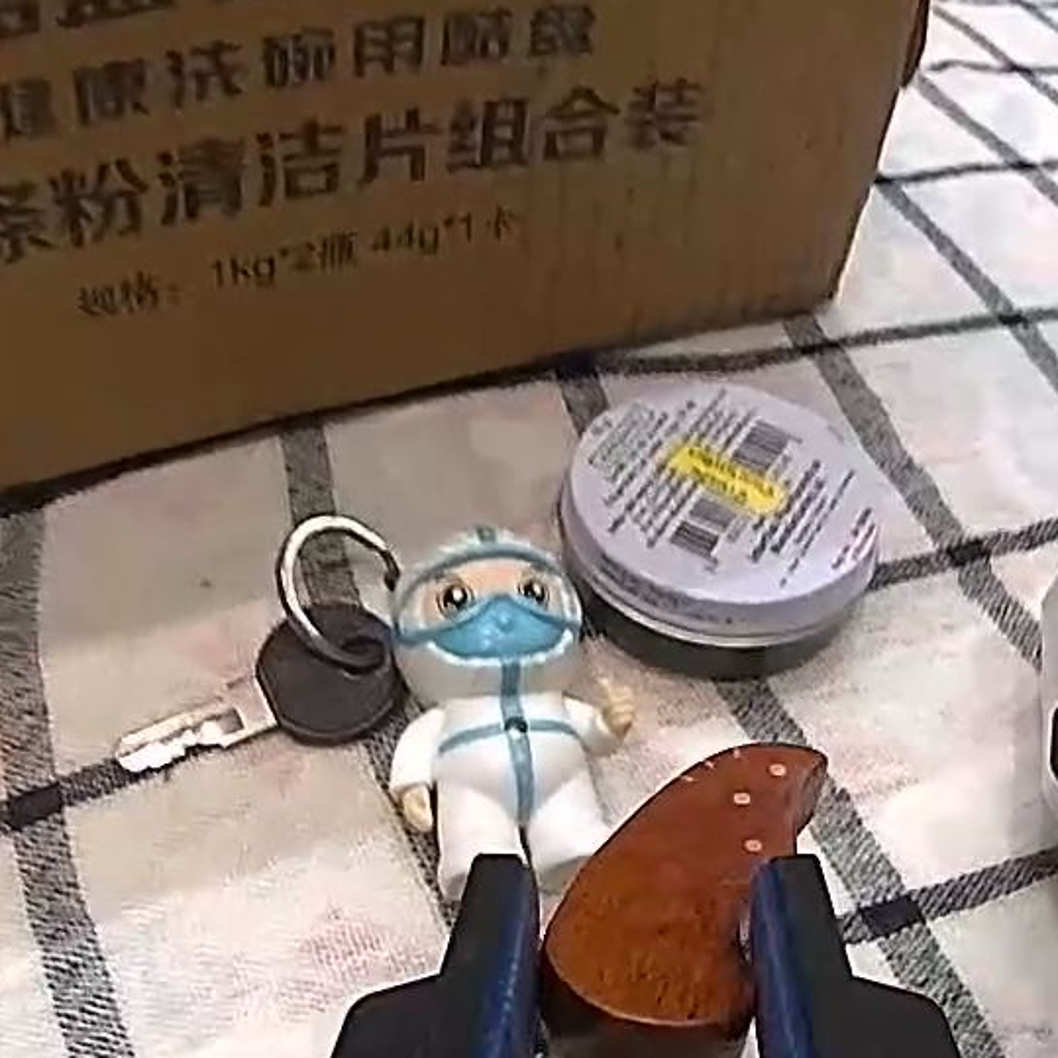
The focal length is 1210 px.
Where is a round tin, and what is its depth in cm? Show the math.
Position in the image: (721, 542)
Endpoints: (563, 475), (868, 586)
Apparent size = sqrt((868 - 563)**2 + (586 - 475)**2) = 325 px
Real size ~ 4.9 cm
Depth = focal length * real size / apparent size = 1210 * 4.9 / 325 = 18.2 cm
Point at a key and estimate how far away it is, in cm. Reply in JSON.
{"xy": [265, 699], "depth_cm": 16.7}
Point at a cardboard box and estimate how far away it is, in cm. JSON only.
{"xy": [207, 42], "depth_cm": 14.3}
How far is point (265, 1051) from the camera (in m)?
0.137
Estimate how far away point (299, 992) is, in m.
0.143
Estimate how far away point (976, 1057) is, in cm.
14.8
